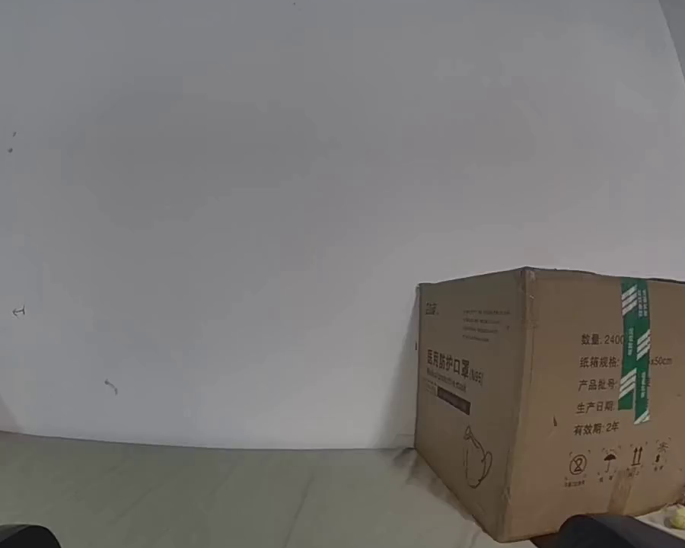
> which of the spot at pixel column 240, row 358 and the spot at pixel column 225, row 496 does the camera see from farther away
The spot at pixel column 240, row 358, I'd say.
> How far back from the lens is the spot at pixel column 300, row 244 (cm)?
Approximately 127.1 cm.
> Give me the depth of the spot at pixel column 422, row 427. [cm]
It's roughly 118.3 cm from the lens.
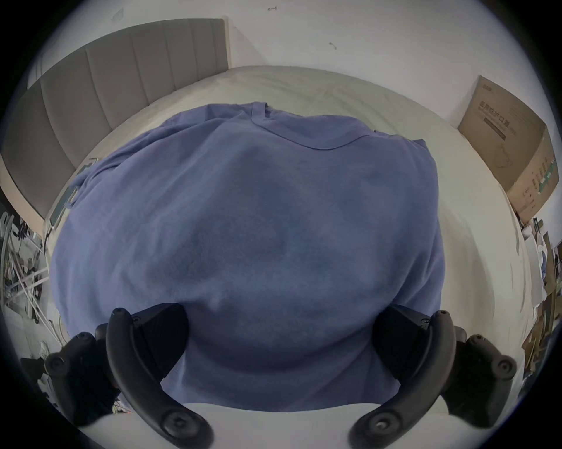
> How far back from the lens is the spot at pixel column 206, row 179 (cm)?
Approximately 10.4 cm.
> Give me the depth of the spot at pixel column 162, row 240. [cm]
It's roughly 9.1 cm from the lens.
